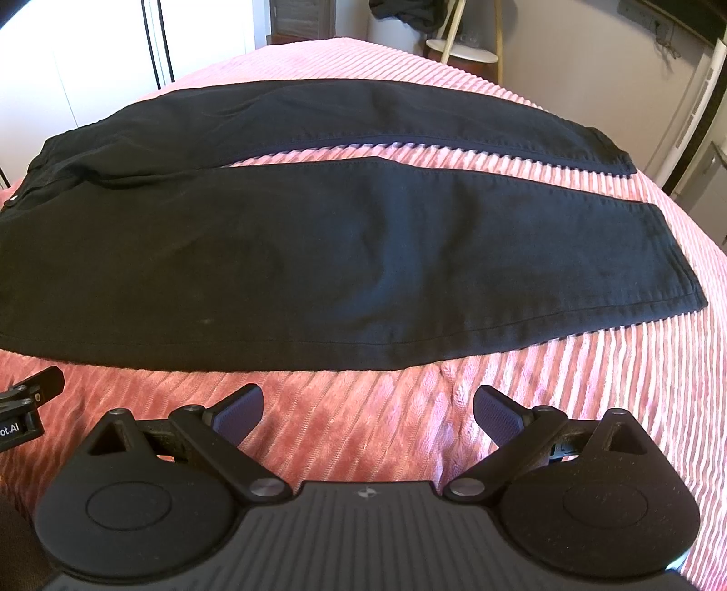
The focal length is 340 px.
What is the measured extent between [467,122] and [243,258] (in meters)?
0.322

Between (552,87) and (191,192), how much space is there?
6.005ft

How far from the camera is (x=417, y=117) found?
36.6 cm

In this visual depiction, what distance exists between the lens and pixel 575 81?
1167 millimetres

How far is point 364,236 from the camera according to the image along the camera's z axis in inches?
10.56

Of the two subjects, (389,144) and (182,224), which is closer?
(182,224)

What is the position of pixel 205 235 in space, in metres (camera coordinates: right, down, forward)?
(-0.144, -0.068, 0.266)

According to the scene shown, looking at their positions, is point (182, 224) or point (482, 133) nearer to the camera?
point (182, 224)

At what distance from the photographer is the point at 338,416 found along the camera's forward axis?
201 millimetres

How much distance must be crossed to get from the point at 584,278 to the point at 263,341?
0.264 meters

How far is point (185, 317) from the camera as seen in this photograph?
0.753 ft

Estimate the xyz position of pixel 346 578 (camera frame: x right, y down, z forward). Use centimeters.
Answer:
(-0.3, 3.8, 3.7)

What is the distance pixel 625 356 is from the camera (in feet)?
0.702

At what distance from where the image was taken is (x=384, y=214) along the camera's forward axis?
0.281 meters

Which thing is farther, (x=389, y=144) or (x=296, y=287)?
(x=389, y=144)

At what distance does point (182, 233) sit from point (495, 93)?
21.68 inches

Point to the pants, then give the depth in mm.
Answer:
(317,254), 258 mm

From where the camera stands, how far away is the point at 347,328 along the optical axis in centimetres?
23.0
